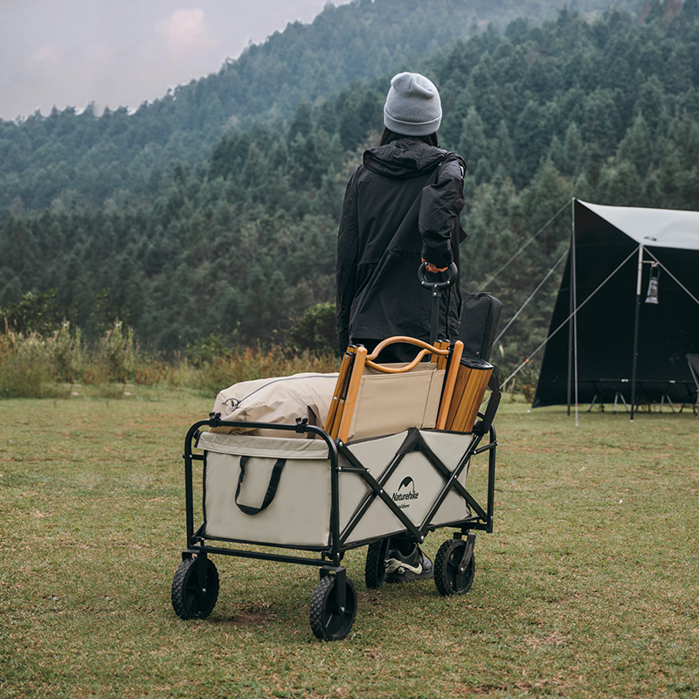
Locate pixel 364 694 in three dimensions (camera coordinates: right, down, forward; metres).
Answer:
(0.04, 0.80, 2.04)

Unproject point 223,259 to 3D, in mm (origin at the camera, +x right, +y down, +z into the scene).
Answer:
(-9890, -7016, 69062)

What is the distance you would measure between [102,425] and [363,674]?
5941 millimetres

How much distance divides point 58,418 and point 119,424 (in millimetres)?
647

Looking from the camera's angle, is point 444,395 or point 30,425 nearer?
point 444,395

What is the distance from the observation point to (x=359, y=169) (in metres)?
3.19

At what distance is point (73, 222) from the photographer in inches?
3091

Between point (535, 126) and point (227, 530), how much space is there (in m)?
76.4

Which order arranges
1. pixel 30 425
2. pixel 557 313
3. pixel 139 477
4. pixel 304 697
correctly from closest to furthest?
pixel 304 697
pixel 139 477
pixel 30 425
pixel 557 313

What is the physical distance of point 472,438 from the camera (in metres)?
3.04

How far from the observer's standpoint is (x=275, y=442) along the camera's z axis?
2.47 metres

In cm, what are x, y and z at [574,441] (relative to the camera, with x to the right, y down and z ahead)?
(188, 77, 738)

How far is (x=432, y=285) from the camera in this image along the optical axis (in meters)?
2.79

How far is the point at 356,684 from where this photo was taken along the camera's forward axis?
6.87 feet

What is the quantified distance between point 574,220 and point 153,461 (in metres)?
5.95

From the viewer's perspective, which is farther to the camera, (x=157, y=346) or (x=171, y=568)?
(x=157, y=346)

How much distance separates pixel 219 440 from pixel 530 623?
3.49ft

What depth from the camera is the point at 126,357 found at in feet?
39.2

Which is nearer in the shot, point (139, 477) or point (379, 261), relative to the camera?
point (379, 261)

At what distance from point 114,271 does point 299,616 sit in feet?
235

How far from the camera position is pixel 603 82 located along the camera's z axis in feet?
257

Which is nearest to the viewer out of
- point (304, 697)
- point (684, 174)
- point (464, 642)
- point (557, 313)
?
point (304, 697)

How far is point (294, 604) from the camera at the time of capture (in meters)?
2.82
